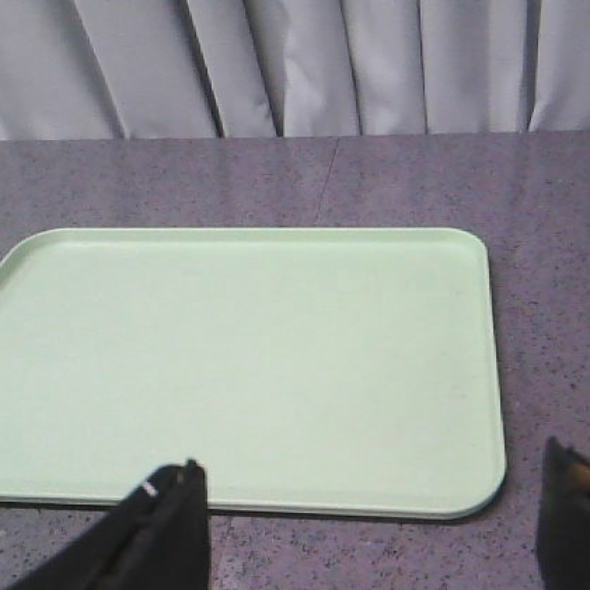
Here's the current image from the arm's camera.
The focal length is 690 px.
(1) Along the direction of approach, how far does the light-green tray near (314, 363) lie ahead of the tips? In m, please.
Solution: 0.305 metres.
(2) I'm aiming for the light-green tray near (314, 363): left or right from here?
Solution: Left.
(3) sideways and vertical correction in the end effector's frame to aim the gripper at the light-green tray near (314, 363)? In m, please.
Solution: Left 0.032 metres; down 0.110 metres.
